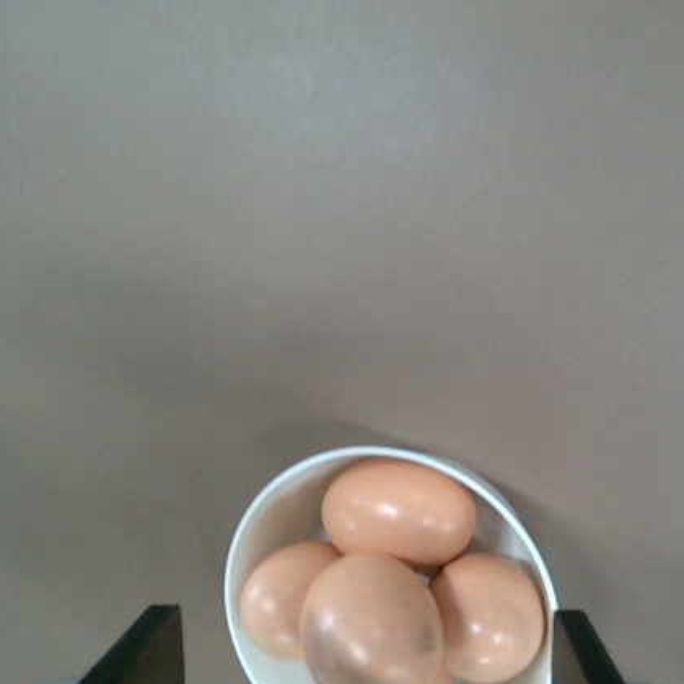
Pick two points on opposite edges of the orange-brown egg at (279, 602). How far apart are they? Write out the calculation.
Real size ≈ 3.8 cm
Edge pixels: (263, 647), (302, 543)
Apparent size = √((302 − 263)² + (647 − 543)²) = 111 px
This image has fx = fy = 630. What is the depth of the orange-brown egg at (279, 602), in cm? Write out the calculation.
Depth = focal length × real size / apparent size = 630 × 3.8 / 111 = 21.6 cm
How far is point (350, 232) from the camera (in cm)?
24.6
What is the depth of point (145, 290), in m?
0.273
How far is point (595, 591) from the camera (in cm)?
24.1
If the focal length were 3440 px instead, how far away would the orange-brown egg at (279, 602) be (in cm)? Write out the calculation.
Depth = focal length × real size / apparent size = 3440 × 3.8 / 111 = 117.8 cm
